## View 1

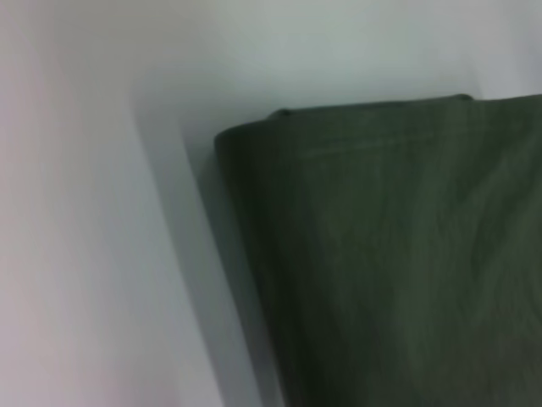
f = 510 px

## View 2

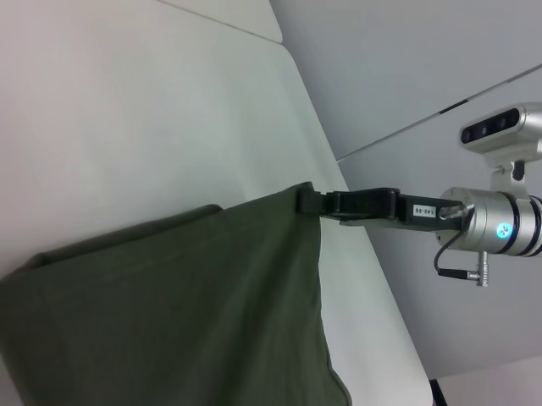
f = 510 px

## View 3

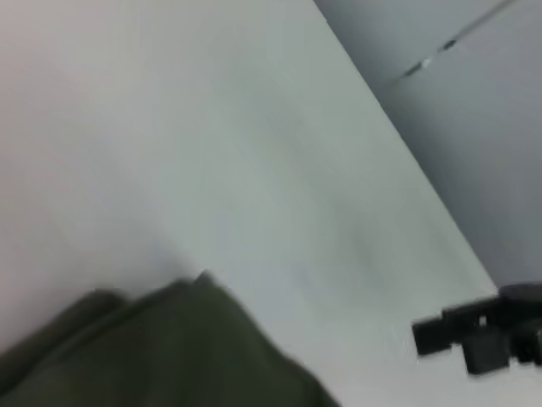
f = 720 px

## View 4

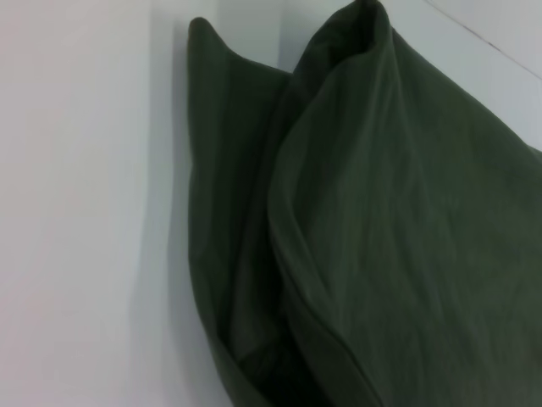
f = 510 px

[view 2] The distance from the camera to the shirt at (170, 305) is 14 in.
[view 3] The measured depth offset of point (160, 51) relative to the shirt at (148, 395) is 7 in.
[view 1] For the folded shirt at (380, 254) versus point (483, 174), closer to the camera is the folded shirt at (380, 254).
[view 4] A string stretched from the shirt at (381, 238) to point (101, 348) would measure 5 in.
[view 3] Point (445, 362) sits 22 in from the camera.
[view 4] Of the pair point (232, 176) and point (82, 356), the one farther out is point (232, 176).
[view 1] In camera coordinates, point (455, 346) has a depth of 10 in.
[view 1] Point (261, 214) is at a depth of 8 in.
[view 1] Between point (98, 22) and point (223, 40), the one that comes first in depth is point (98, 22).
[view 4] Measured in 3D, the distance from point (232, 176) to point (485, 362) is 7 in.
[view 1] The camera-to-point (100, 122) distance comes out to 8 in.
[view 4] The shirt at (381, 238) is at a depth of 10 in.
